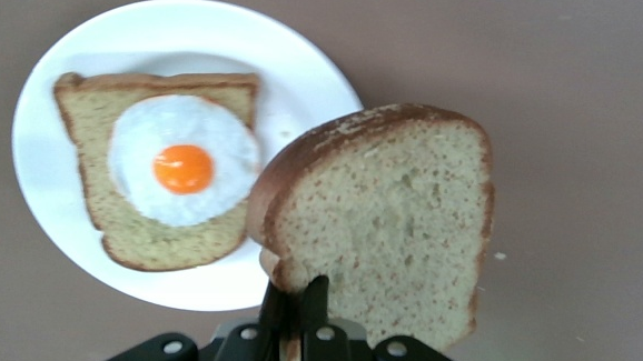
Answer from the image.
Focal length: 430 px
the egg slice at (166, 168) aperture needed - 89mm.
